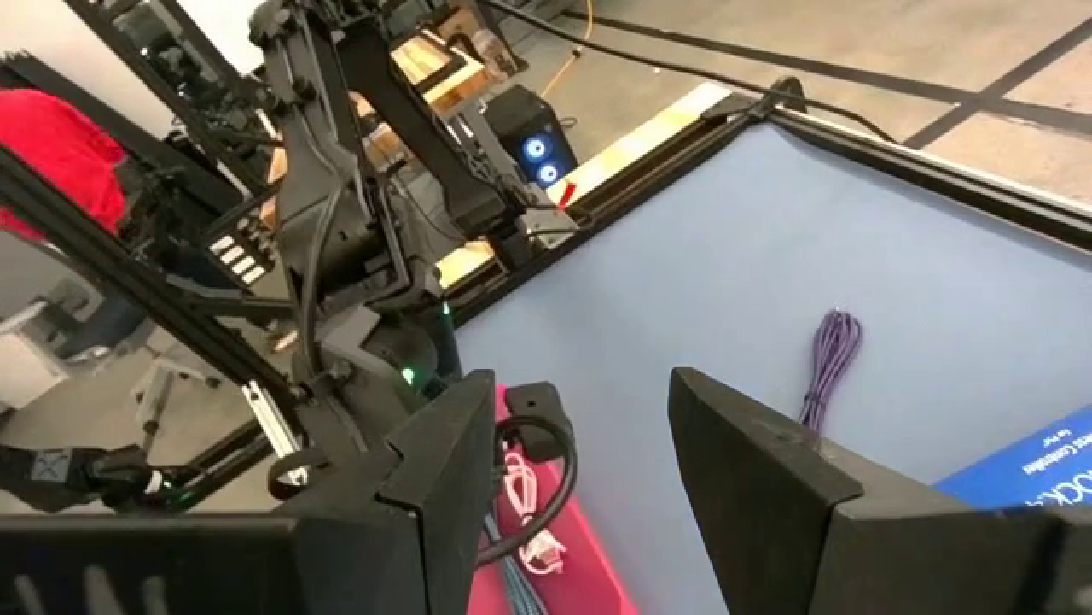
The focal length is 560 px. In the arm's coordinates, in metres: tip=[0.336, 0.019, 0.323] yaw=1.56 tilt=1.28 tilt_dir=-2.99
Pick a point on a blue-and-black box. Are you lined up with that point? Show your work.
Blue-and-black box: pixel (1041, 462)
Spot straight below the gripper: below the image
Offset right in the image ~ 0.142 m
Offset up in the image ~ 0.095 m
Image right, in the arm's axes = (cos(yaw), sin(yaw)) = (cos(1.56), sin(1.56)) = (0.011, 1.000)
Image up, in the arm's axes = (-sin(yaw), cos(yaw)) = (-1.000, 0.011)
Move = offset right * image right + offset up * image up = 0.142 * (0.011, 1.000) + 0.095 * (-1.000, 0.011) = (-0.093, 0.143) m
Goal = tip + move = (0.336, 0.019) + (-0.093, 0.143) = (0.243, 0.162) m
Distance to move = sqrt((-0.093)**2 + 0.143**2) = 0.171 m
Lined up (within 0.02 m)? 0.171 >= 0.02, so no
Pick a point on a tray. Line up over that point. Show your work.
Tray: pixel (572, 547)
Spot straight below the gripper: below the image
Offset right in the image ~ -0.158 m
Offset up in the image ~ 0.144 m
Image right, in the arm's axes = (cos(yaw), sin(yaw)) = (cos(1.56), sin(1.56)) = (0.011, 1.000)
Image up, in the arm's axes = (-sin(yaw), cos(yaw)) = (-1.000, 0.011)
Move = offset right * image right + offset up * image up = -0.158 * (0.011, 1.000) + 0.144 * (-1.000, 0.011) = (-0.146, -0.156) m
Goal = tip + move = (0.336, 0.019) + (-0.146, -0.156) = (0.190, -0.137) m
Distance to move = sqrt((-0.146)**2 + (-0.156)**2) = 0.214 m
Lined up already (within 0.02 m)? 0.214 >= 0.02, so no
